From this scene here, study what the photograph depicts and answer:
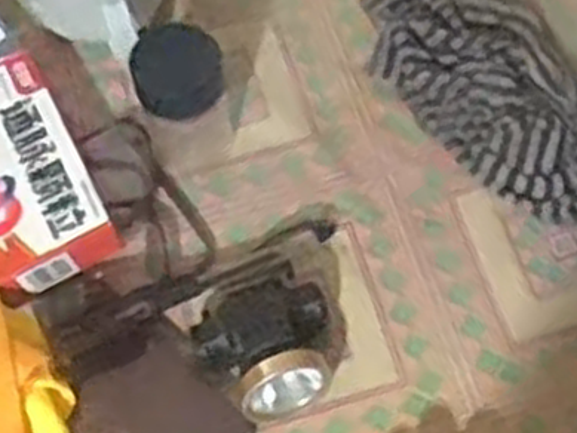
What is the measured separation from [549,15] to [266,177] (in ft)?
0.682

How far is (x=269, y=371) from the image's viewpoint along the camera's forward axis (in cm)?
56.9

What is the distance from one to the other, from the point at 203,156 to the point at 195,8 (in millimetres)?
113

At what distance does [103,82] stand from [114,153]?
5.2 cm

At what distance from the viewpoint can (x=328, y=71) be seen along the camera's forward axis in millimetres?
690

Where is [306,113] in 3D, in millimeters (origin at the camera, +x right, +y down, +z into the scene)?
(11, -62, 677)

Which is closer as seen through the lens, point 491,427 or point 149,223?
point 491,427

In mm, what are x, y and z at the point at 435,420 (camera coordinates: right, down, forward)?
(76, 106, 584)

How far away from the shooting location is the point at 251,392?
22.45 inches

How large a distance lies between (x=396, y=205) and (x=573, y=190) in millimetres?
100

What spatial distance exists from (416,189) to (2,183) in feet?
0.756

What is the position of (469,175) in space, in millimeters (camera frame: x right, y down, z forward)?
(104, -24, 647)

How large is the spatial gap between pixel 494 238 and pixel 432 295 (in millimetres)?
51

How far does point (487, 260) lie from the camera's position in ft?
2.055

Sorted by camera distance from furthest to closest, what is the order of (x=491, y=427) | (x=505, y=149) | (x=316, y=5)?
(x=316, y=5), (x=505, y=149), (x=491, y=427)

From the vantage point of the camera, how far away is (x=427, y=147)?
66.1 centimetres

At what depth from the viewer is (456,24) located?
685 mm

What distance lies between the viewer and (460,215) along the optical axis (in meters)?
0.641

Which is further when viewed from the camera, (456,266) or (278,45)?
(278,45)

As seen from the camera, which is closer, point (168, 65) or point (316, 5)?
point (168, 65)

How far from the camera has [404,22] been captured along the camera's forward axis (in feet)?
2.259

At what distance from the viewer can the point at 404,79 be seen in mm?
674

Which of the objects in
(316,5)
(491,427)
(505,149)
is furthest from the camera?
(316,5)
